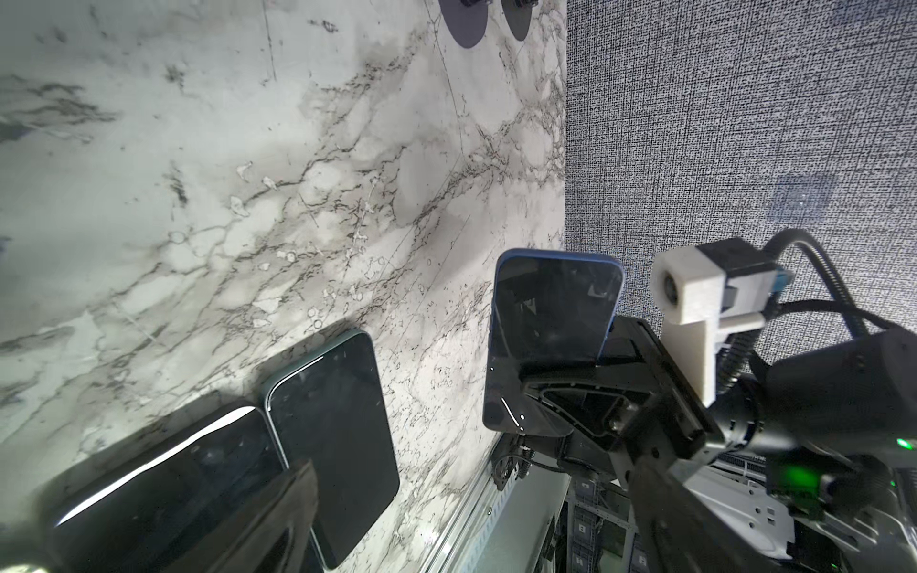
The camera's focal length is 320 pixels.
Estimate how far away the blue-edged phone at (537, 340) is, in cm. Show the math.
Actual size ≈ 7.0 cm
Endpoints: (489, 335), (602, 349)
Apparent size = sqrt((602 - 489)^2 + (349 - 335)^2) = 114 px
Distance from the camera = focal length * actual size / apparent size = 320 * 7.0 / 114 = 19.6 cm
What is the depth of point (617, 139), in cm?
57.4
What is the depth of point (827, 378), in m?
0.18
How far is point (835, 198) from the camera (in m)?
0.47
